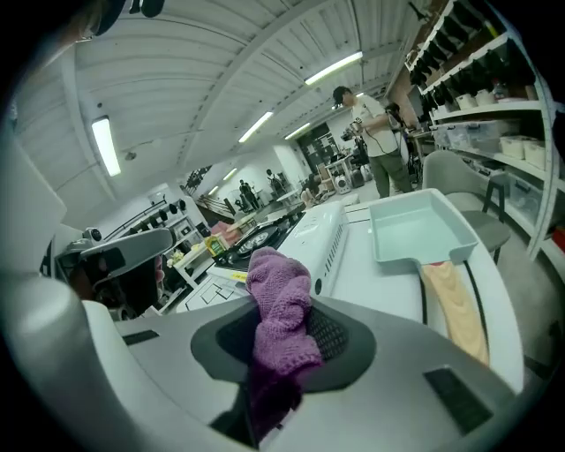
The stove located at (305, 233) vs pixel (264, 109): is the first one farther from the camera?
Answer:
No
